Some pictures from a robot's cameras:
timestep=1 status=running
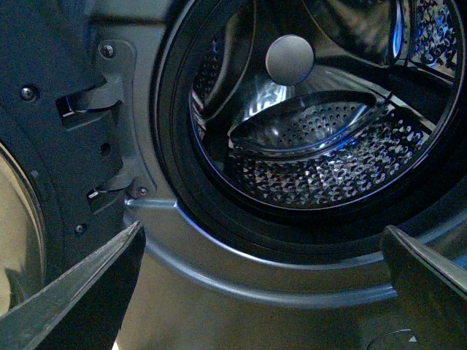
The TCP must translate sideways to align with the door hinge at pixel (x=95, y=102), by 125mm left.
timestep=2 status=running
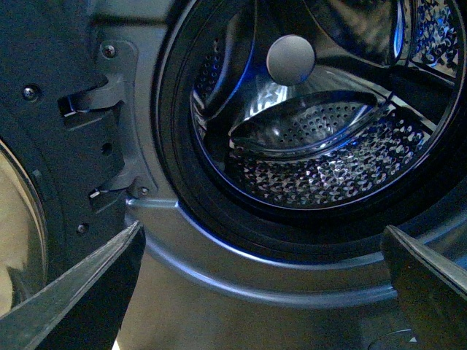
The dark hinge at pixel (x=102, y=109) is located 210mm from the end effector's fingertips.
